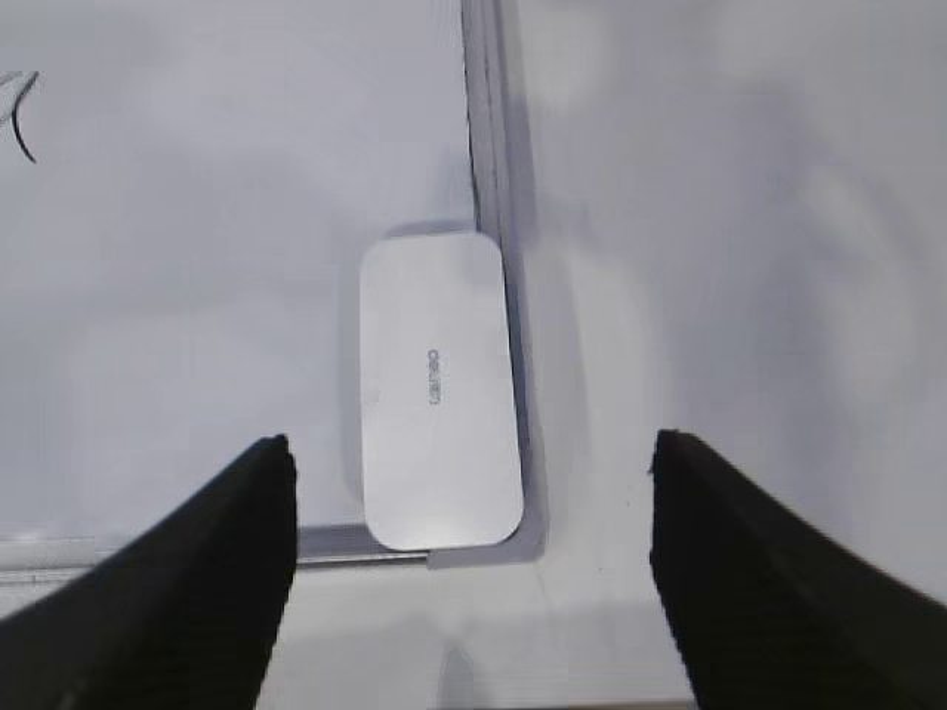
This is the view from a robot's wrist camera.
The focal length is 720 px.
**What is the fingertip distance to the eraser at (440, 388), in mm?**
169mm from the fingertips.

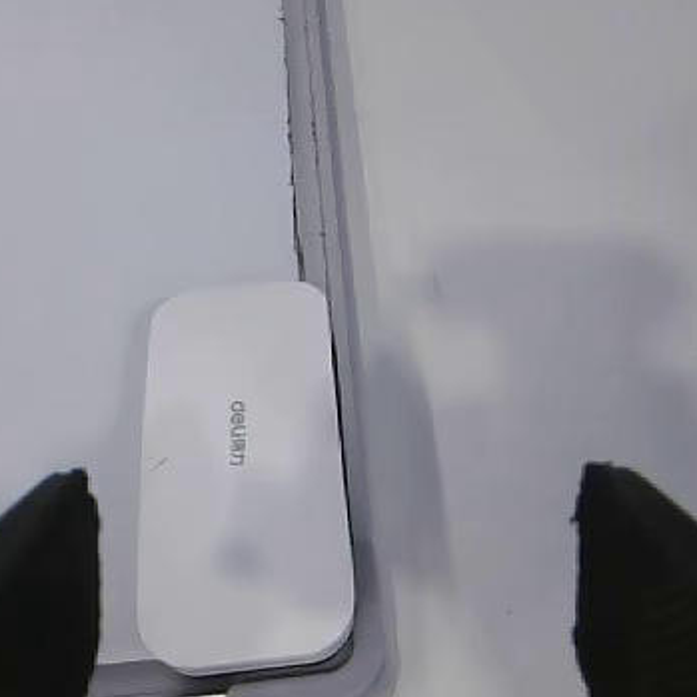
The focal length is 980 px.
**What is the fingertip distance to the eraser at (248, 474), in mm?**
173mm from the fingertips.

